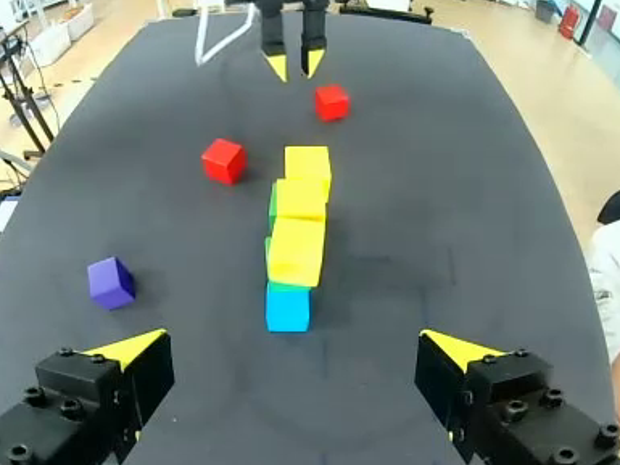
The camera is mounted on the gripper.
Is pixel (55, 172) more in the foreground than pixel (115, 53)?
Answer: yes
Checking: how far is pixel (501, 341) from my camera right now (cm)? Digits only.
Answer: 25.1
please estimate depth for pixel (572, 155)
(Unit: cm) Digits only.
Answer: 155.2
